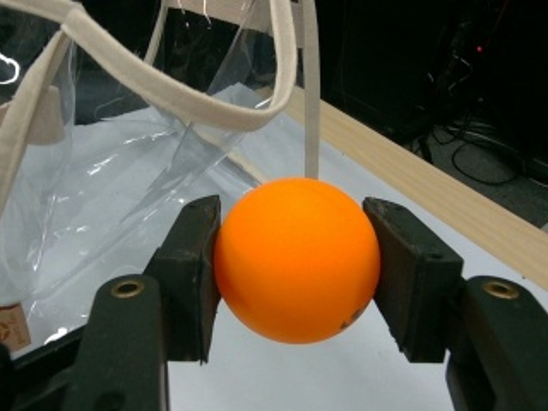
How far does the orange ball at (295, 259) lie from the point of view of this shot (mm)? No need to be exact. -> About 78 mm
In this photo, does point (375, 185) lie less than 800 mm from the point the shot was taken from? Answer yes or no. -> Yes
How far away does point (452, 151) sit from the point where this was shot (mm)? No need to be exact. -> About 1591 mm
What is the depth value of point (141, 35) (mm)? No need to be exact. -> About 341 mm
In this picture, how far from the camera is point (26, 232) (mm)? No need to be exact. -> About 294 mm
